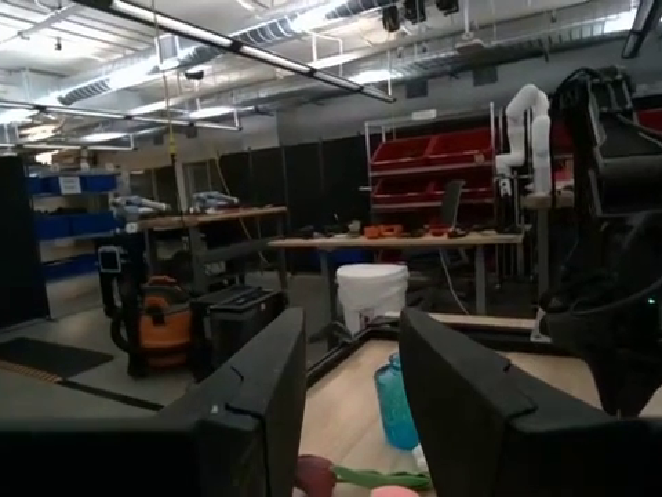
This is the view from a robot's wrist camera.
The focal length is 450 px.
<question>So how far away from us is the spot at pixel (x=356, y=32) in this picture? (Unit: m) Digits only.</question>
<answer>4.539</answer>
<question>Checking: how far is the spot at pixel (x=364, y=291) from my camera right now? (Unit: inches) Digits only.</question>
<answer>107.9</answer>
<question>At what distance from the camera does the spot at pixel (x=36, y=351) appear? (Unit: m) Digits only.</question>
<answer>3.599</answer>
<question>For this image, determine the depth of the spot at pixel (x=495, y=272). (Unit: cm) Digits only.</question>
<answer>333.2</answer>
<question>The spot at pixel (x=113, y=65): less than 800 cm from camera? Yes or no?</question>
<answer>Yes.</answer>
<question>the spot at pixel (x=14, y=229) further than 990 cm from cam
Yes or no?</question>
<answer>No.</answer>
